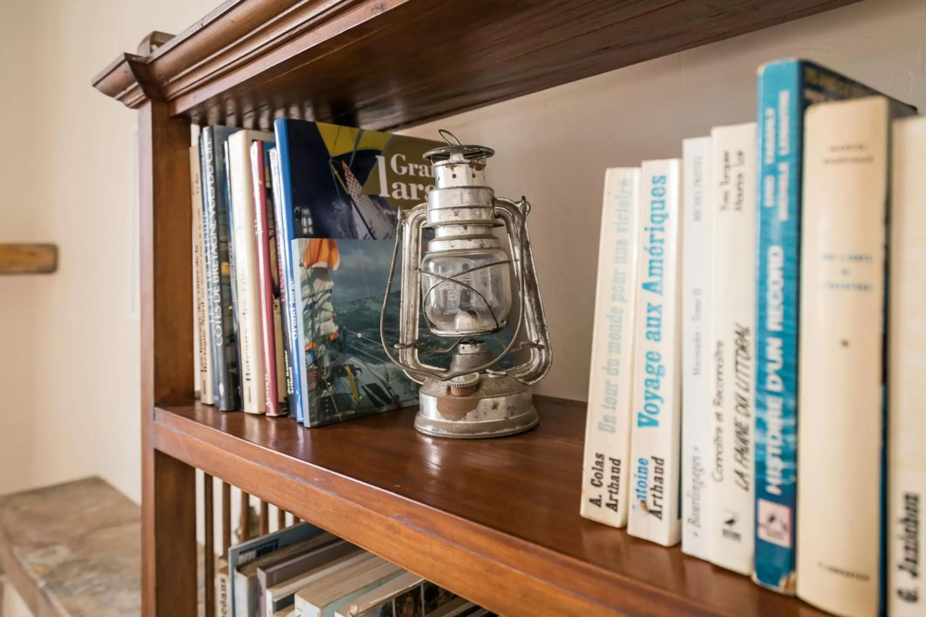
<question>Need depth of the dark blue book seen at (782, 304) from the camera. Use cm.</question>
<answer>39.0 centimetres.</answer>
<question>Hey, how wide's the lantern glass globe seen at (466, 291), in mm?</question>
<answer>Close to 70 millimetres.</answer>
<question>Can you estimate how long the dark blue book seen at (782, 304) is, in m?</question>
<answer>My estimate is 0.251 metres.</answer>
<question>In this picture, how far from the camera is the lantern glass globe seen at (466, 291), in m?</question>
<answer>About 0.640 metres.</answer>
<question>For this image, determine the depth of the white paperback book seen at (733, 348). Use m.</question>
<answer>About 0.406 metres.</answer>
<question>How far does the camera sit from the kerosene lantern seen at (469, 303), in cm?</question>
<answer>Its depth is about 64.2 centimetres.</answer>
